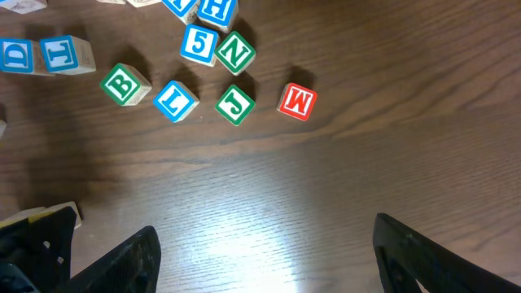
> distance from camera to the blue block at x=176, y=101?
25.7 centimetres
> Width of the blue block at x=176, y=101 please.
3.3 centimetres
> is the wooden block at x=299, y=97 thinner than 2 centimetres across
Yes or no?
no
